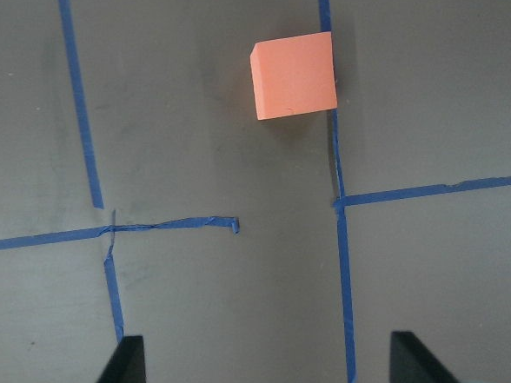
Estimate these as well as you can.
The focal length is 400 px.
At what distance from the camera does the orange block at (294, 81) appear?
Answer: About 12.9 inches
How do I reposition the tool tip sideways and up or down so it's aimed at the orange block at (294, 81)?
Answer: 1.4 inches right and 5.3 inches up
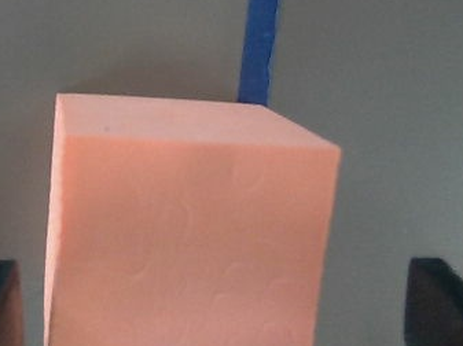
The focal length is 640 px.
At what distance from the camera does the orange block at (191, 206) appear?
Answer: About 5.4 inches
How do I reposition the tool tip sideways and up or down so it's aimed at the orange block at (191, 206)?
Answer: 0.2 inches left and 1.0 inches up
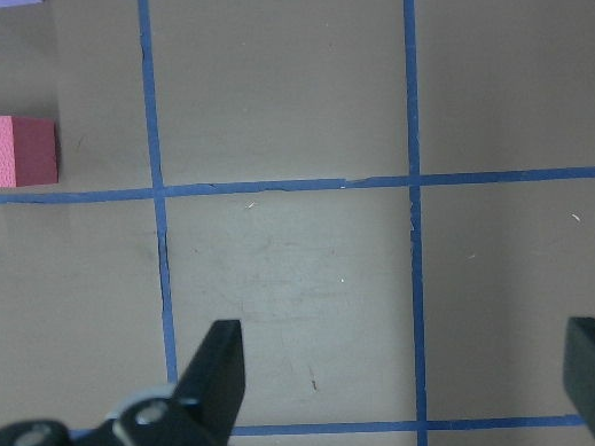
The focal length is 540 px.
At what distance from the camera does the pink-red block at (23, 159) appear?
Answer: About 18.1 inches
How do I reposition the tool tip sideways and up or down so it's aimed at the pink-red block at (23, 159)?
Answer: 12.3 inches left and 0.4 inches up
